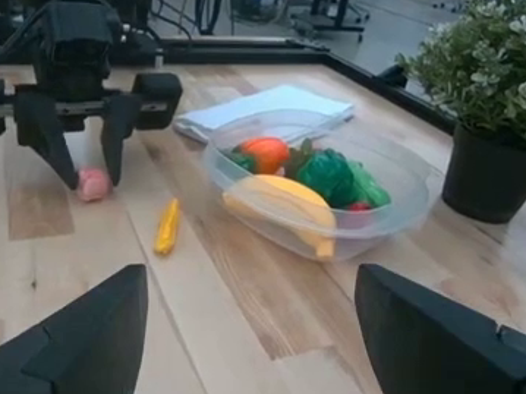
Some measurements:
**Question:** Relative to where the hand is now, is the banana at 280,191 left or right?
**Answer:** Right

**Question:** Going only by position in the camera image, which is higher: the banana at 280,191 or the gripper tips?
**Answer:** The banana at 280,191

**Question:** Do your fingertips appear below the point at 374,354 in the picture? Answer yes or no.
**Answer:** No

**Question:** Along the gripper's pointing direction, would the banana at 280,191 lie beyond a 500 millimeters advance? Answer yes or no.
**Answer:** No

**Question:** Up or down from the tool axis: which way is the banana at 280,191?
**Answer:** Down

